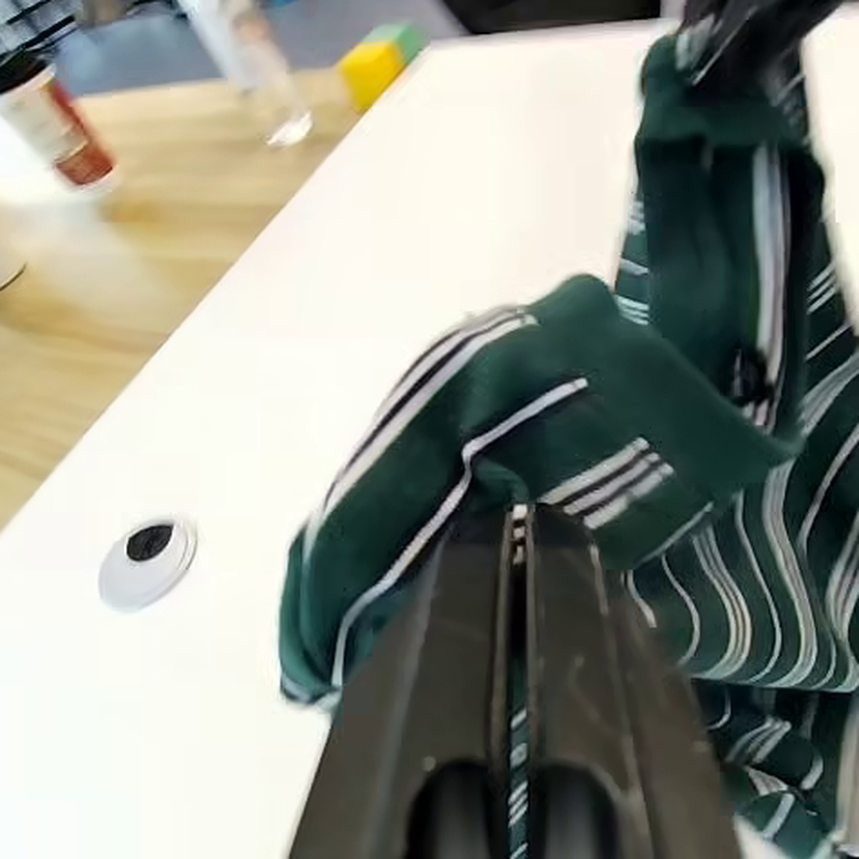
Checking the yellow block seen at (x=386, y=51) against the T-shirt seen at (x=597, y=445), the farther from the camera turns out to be the yellow block.
